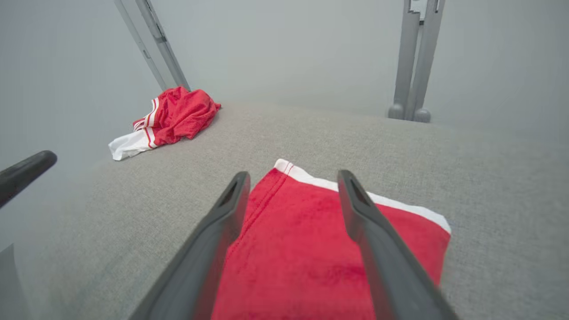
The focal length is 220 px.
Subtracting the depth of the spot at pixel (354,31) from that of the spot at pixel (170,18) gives 0.343 meters.
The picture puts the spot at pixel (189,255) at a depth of 0.064 meters.
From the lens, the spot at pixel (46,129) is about 0.752 meters away.
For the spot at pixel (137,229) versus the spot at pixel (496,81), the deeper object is the spot at pixel (496,81).
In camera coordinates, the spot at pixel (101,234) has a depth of 0.285 meters.
